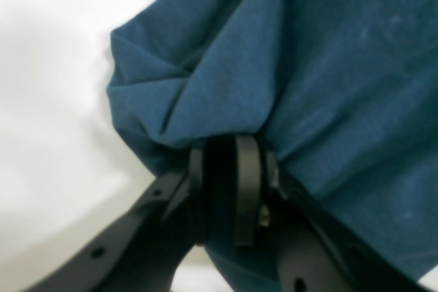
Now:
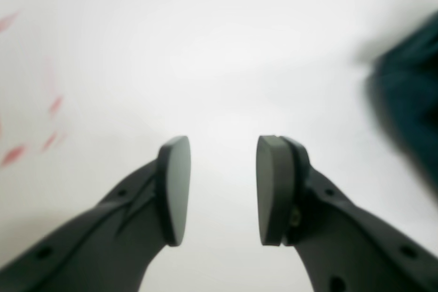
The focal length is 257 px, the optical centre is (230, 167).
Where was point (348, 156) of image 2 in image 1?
hidden
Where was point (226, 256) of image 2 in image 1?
out of view
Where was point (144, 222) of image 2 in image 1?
on the gripper
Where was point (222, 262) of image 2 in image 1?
out of view
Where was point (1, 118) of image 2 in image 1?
out of view
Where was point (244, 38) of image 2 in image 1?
out of view
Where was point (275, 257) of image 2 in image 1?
out of view
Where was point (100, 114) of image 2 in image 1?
out of view
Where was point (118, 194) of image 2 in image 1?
on the gripper
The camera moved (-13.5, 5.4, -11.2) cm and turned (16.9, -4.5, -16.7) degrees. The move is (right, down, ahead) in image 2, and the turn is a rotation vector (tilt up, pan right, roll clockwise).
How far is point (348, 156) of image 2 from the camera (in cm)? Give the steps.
Match in image 1: hidden, so can't triangulate
Depth ~ 22.0 cm
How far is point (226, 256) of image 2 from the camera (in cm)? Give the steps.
Match in image 1: out of view, so can't triangulate
Depth ~ 22.7 cm
